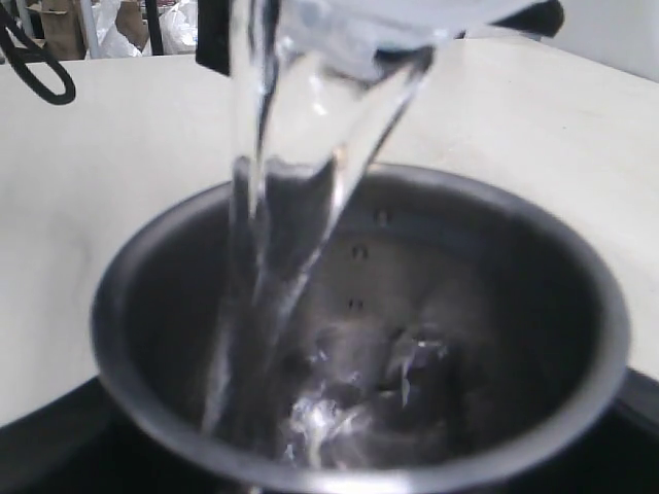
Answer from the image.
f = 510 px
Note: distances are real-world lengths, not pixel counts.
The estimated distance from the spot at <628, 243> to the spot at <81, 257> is 253 millimetres.
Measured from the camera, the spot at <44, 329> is 184 millimetres away.
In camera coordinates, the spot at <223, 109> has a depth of 384 millimetres.
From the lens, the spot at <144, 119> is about 359 millimetres away.
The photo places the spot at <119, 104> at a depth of 383 millimetres.
